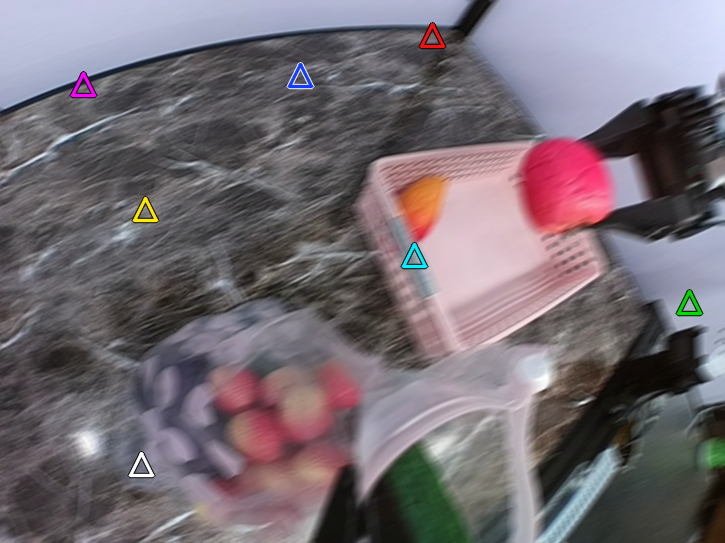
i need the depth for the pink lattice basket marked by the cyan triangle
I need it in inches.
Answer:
13.8
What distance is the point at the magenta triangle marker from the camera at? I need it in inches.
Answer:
15.0
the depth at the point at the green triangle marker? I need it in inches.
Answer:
22.4
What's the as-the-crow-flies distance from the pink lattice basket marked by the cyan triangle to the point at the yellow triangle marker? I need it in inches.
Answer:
10.9
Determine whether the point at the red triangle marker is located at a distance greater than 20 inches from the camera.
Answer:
yes
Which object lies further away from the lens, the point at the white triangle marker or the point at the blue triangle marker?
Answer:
point at the blue triangle marker
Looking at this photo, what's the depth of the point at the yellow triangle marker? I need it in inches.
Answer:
14.3
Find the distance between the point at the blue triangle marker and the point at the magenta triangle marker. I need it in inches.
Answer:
12.0
